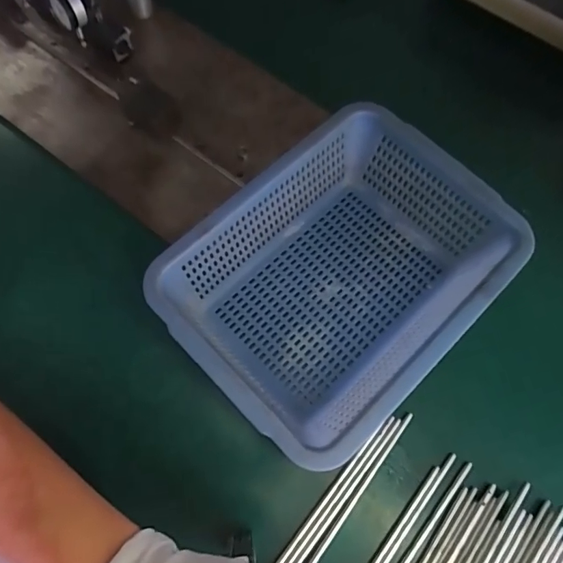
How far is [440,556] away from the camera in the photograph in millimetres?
407

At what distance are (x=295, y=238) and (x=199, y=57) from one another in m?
0.245

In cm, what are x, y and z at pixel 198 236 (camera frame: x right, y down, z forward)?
(-7.5, -4.1, 40.7)

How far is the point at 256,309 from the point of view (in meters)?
0.482

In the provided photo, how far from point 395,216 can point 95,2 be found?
0.383 meters

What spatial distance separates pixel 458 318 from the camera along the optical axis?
38.8 centimetres

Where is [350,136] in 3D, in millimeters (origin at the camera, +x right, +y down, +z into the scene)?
(72, -152, 474)

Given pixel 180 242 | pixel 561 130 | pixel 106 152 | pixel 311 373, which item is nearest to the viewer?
pixel 180 242

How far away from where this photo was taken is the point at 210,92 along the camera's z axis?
1.722 feet

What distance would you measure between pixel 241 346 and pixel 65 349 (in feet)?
0.572

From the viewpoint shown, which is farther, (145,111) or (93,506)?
(145,111)

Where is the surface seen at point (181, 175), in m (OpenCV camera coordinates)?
(-0.111, -0.117, 0.503)

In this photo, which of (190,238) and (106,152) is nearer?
(190,238)

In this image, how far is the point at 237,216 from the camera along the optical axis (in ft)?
1.394

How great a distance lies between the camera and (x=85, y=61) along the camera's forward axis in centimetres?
53.0

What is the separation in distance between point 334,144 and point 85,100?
0.967 feet

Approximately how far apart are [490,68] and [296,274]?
0.429 m

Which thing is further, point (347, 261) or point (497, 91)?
point (497, 91)

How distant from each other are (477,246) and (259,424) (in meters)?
0.285

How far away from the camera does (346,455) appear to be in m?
0.351

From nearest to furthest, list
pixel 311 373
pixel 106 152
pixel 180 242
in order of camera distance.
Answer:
pixel 180 242 → pixel 311 373 → pixel 106 152

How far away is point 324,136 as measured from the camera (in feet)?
1.468

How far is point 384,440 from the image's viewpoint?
439mm
